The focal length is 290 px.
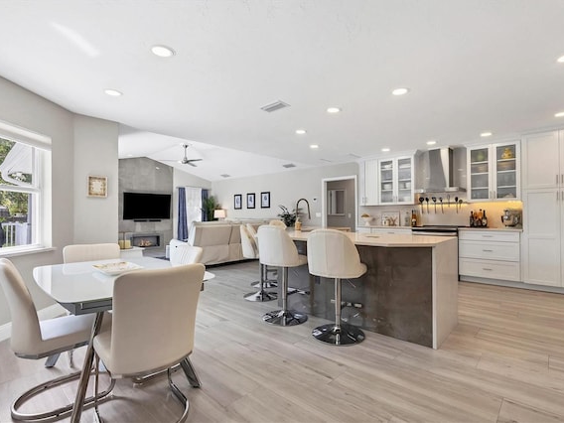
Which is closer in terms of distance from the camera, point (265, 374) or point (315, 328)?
point (265, 374)

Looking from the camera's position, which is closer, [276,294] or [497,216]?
[276,294]

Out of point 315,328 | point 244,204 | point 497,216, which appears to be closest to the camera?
point 315,328

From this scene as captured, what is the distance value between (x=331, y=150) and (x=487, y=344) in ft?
13.7

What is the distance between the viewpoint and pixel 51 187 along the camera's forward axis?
349cm

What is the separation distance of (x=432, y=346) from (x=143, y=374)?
2.29 meters

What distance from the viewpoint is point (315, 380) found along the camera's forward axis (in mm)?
2064

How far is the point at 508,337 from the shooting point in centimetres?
270

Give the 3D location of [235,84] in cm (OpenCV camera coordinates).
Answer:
(-44, -122, 285)

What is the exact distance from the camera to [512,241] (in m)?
4.51

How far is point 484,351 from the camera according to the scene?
2437 mm

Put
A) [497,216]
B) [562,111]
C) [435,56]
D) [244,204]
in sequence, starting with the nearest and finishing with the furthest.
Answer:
[435,56] → [562,111] → [497,216] → [244,204]

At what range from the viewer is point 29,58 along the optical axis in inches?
95.8

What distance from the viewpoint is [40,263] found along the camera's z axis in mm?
3337

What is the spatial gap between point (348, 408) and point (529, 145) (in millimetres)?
4849

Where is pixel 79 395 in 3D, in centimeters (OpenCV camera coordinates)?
(-107, 97, 159)

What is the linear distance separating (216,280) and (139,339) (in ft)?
12.8

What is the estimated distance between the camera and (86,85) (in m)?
2.91

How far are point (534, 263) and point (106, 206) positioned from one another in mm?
6291

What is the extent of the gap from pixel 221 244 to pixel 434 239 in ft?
15.1

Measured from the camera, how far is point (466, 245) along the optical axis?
4.94m

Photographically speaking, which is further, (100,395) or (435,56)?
(435,56)

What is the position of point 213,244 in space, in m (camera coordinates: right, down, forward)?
(-1.43, 0.70, 6.27)
